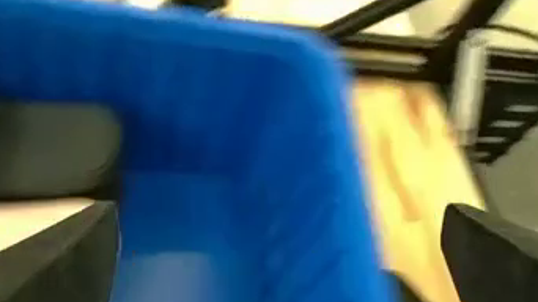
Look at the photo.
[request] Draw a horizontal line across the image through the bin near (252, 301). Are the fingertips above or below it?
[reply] above
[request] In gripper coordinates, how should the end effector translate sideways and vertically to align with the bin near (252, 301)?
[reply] right 0.2 cm, then down 23.5 cm
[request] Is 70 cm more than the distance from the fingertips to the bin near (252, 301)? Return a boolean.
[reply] true
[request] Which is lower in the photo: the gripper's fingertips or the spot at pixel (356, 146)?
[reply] the gripper's fingertips
